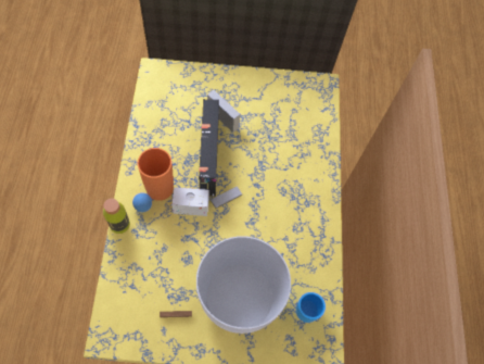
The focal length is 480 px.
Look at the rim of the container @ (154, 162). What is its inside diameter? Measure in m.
0.07
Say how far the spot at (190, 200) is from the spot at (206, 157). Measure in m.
0.10
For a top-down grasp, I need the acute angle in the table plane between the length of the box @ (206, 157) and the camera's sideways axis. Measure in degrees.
89
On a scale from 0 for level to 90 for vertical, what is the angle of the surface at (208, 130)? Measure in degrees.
0
